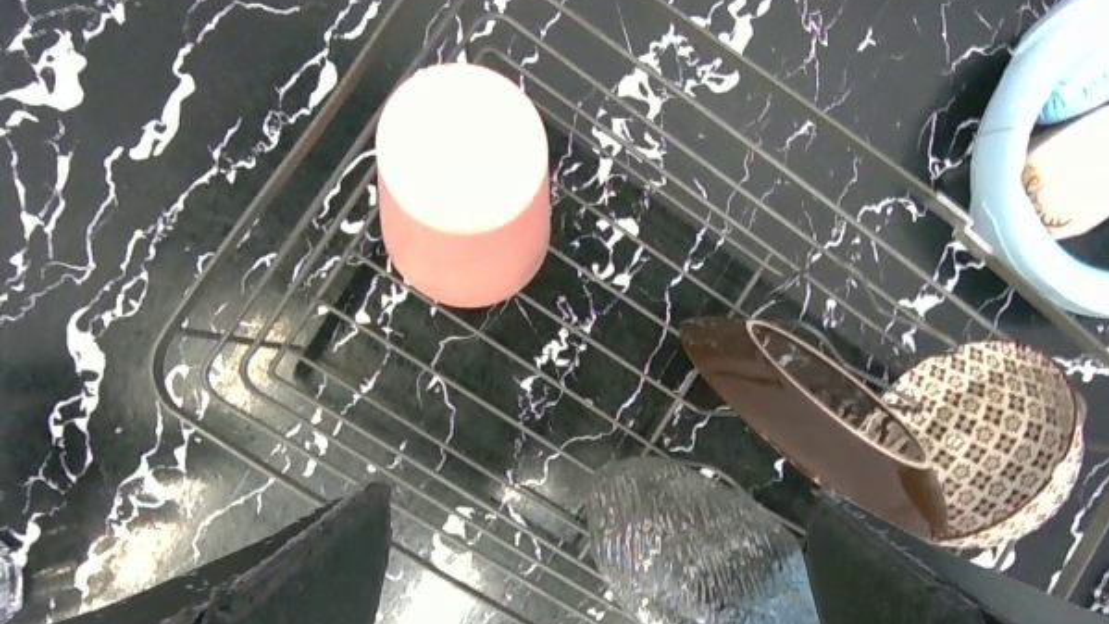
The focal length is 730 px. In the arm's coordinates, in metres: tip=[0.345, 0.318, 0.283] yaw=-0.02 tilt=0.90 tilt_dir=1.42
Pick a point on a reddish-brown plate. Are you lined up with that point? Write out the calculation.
Reddish-brown plate: at (806, 424)
Where the gripper would land if lowered straight down: (524, 455)
Error right in the picture ~ 0.109 m
Error up in the picture ~ 0.016 m
Picture right, in the arm's axes = (cos(yaw), sin(yaw)) = (cos(-0.02), sin(-0.02)) = (1.000, -0.020)
Picture up, in the arm's axes = (-sin(yaw), cos(yaw)) = (0.020, 1.000)
Move = error right * picture right + error up * picture up = 0.109 * (1.000, -0.020) + 0.016 * (0.020, 1.000) = (0.109, 0.014) m
Goal = tip + move = (0.345, 0.318) + (0.109, 0.014) = (0.454, 0.332) m
Distance to move = sqrt(0.109**2 + 0.014**2) = 0.110 m
Lined up (within 0.02 m)? 0.110 >= 0.02, so no
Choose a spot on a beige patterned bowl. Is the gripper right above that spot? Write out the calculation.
Beige patterned bowl: at (991, 432)
Where the gripper would land if lowered straight down: (524, 455)
Error right in the picture ~ 0.259 m
Error up in the picture ~ 0.010 m
Picture right, in the arm's axes = (cos(yaw), sin(yaw)) = (cos(-0.02), sin(-0.02)) = (1.000, -0.020)
Picture up, in the arm's axes = (-sin(yaw), cos(yaw)) = (0.020, 1.000)
Move = error right * picture right + error up * picture up = 0.259 * (1.000, -0.020) + 0.010 * (0.020, 1.000) = (0.259, 0.005) m
Goal = tip + move = (0.345, 0.318) + (0.259, 0.005) = (0.604, 0.323) m
Distance to move = sqrt(0.259**2 + 0.005**2) = 0.259 m
Lined up (within 0.02 m)? 0.259 >= 0.02, so no
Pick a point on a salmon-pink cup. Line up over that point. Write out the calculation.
Salmon-pink cup: at (465, 182)
Where the gripper would land if lowered straight down: (524, 455)
Error right in the picture ~ -0.028 m
Error up in the picture ~ 0.103 m
Picture right, in the arm's axes = (cos(yaw), sin(yaw)) = (cos(-0.02), sin(-0.02)) = (1.000, -0.020)
Picture up, in the arm's axes = (-sin(yaw), cos(yaw)) = (0.020, 1.000)
Move = error right * picture right + error up * picture up = -0.028 * (1.000, -0.020) + 0.103 * (0.020, 1.000) = (-0.026, 0.104) m
Goal = tip + move = (0.345, 0.318) + (-0.026, 0.104) = (0.319, 0.422) m
Distance to move = sqrt((-0.026)**2 + 0.104**2) = 0.107 m
Lined up before moving (within 0.02 m)? 0.107 >= 0.02, so no
